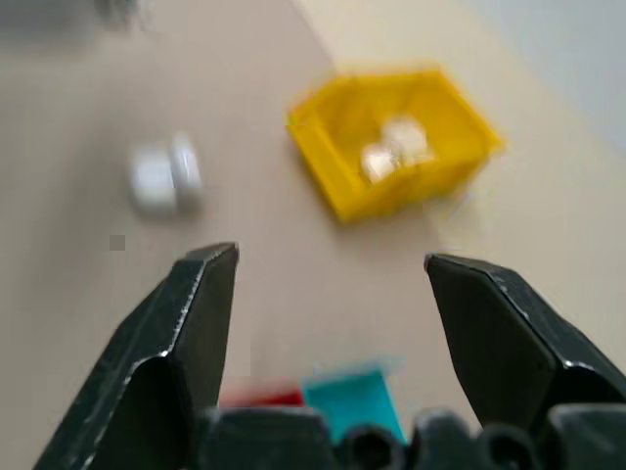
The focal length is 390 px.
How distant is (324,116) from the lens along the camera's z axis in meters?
0.324

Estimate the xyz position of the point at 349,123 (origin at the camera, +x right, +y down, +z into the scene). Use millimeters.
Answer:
(38, -100, 350)

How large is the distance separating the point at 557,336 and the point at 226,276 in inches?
2.52

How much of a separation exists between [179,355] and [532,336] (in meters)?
0.056

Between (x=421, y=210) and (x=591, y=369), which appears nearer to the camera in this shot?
(x=591, y=369)

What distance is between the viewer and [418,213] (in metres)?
0.347

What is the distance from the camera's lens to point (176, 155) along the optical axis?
277 millimetres

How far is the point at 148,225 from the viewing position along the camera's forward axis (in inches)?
10.30

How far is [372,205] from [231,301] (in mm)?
228

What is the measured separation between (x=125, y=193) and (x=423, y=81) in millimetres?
277

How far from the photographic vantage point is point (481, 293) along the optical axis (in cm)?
7.5

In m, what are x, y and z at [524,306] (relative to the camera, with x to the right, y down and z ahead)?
(0.038, 0.013, 0.066)

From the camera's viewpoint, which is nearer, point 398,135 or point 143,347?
point 143,347

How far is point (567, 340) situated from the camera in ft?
0.200

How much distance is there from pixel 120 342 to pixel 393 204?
0.938ft

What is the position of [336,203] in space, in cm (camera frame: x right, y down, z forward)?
(2.3, -2.4, 30.2)

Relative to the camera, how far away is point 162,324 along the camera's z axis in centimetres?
6.2

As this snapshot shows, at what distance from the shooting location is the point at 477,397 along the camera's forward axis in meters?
0.076

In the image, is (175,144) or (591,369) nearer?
(591,369)

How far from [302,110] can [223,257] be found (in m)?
0.252

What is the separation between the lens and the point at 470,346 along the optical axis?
79 mm
